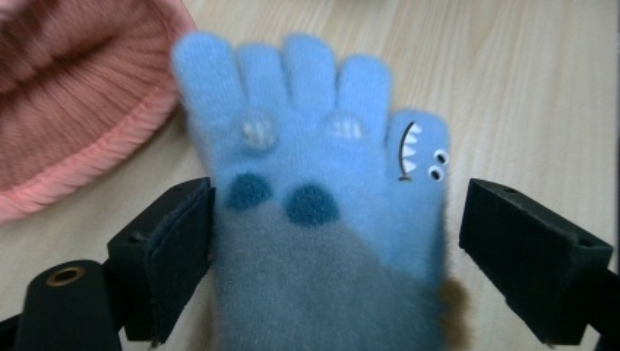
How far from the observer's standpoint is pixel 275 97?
9.7cm

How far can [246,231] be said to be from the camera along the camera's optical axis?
0.085 meters

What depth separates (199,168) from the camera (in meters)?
0.116

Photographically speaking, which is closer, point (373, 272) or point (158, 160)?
point (373, 272)

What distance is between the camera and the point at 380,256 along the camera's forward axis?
0.284 feet

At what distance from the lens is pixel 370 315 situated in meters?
0.080

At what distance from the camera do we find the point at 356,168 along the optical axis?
94 mm

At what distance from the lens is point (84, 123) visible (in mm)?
97

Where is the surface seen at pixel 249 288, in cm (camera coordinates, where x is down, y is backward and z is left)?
(2.8, -8.0, 1.5)

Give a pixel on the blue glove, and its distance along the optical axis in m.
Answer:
(315, 212), 0.087 m

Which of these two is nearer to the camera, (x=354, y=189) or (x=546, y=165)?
(x=354, y=189)

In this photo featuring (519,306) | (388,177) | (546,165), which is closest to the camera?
(519,306)

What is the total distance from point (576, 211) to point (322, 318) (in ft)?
0.373

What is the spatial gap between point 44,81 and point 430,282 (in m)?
0.124

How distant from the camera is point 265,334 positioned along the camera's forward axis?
0.247 ft

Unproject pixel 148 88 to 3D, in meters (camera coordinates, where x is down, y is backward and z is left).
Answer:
(-0.029, -0.104, 0.053)

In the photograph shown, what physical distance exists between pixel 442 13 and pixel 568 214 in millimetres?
103

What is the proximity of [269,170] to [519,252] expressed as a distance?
0.066 metres
